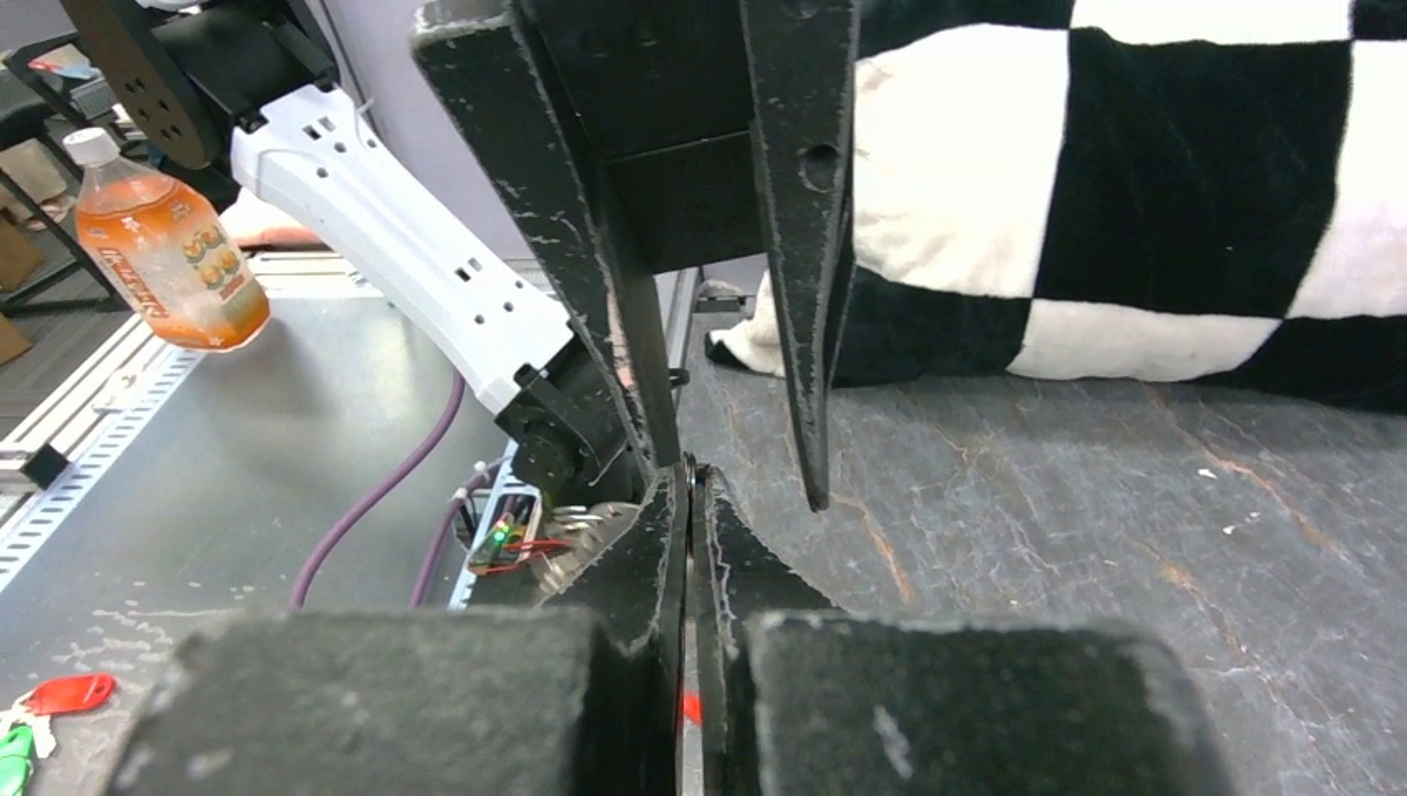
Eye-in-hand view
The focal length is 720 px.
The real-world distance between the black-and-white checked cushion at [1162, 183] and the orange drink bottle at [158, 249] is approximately 743mm.
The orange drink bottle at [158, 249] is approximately 103mm in width.
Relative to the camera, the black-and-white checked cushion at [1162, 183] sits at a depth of 414mm.
